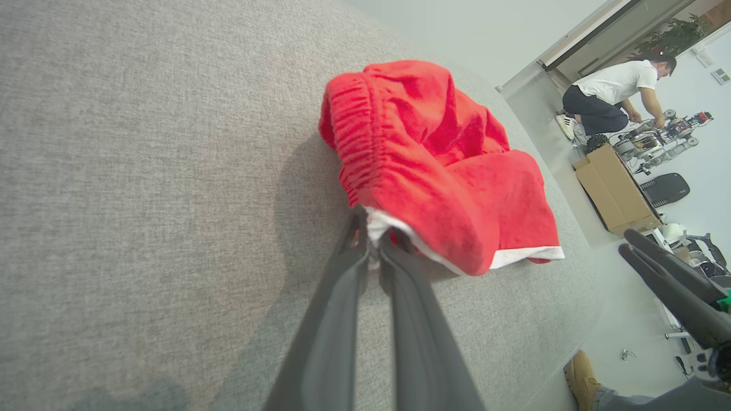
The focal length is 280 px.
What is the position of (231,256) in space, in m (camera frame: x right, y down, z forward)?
(-0.061, 0.027, 0.128)

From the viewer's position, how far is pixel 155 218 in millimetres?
116

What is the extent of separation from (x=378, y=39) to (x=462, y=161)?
21.0 cm

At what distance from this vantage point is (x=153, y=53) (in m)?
0.15

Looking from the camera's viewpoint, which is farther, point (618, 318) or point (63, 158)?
point (618, 318)

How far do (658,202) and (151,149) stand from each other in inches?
168.85

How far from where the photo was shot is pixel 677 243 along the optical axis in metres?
2.58

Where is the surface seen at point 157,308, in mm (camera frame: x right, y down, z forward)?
(-80, 43, 105)

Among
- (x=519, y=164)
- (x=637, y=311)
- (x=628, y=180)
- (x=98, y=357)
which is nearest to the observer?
(x=98, y=357)

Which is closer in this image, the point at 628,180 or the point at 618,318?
the point at 618,318

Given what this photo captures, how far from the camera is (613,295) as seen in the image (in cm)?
145.3

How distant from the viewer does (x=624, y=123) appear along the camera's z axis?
2.54 m

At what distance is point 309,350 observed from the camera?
0.179 feet

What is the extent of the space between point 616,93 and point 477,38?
249.0 cm

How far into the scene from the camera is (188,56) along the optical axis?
0.520ft

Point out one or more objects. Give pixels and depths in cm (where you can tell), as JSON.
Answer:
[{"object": "shoe", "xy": [582, 371], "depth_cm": 81.6}, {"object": "gathered waistband", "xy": [354, 143]}, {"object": "person", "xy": [617, 91], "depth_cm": 239.1}, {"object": "cardboard box", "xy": [614, 188], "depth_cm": 194.1}]

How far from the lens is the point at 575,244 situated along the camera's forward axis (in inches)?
16.45

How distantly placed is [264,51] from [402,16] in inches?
26.08
